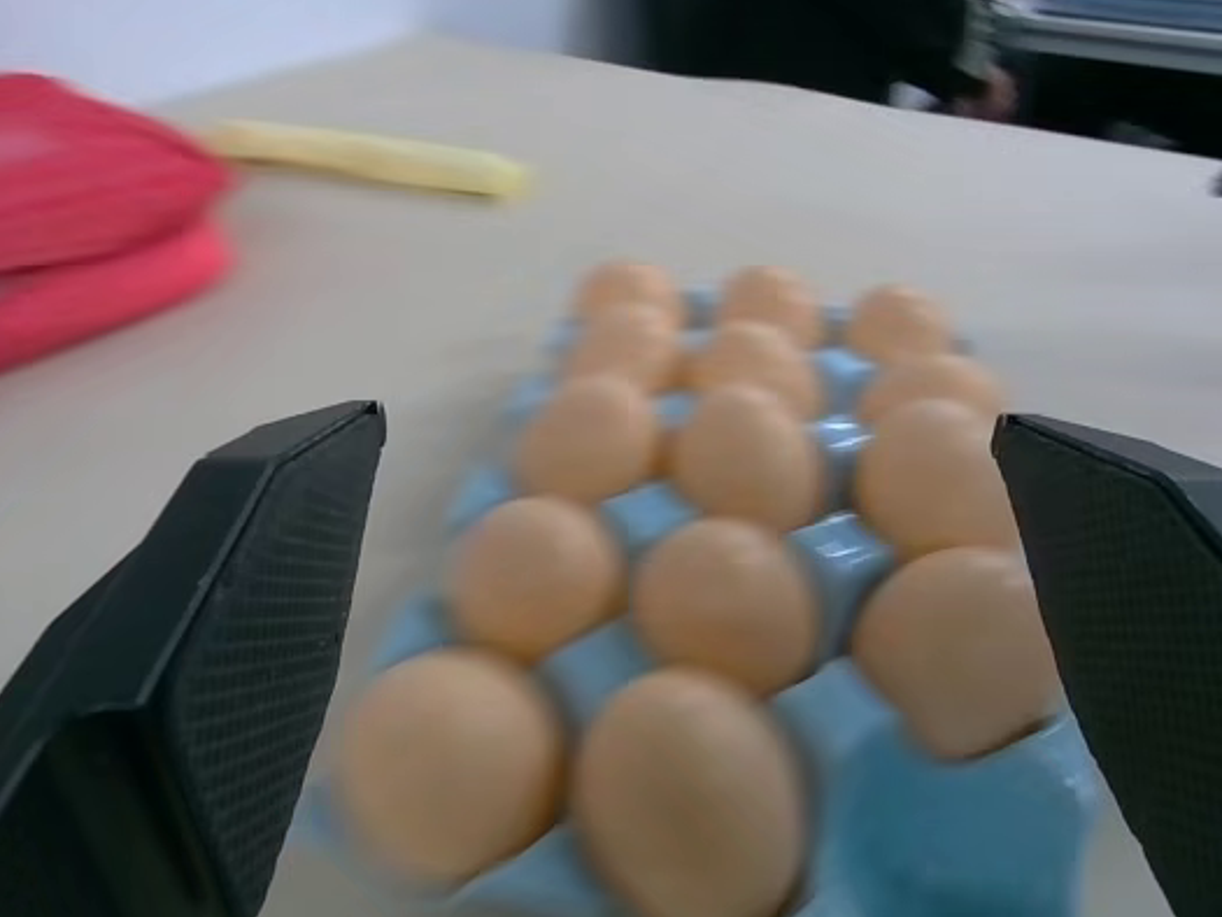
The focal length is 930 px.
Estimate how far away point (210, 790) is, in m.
0.062
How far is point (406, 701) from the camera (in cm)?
16.8
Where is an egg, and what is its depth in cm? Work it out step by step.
Pixel: (687, 801)
Edge pixels: (571, 801), (804, 801)
Size in pixels = 804 − 571 = 233 px
Physical size ≈ 4.0 cm
Depth = focal length × physical size / size in pixels = 930 × 4.0 / 233 = 16.0 cm
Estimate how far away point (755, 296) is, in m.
0.323
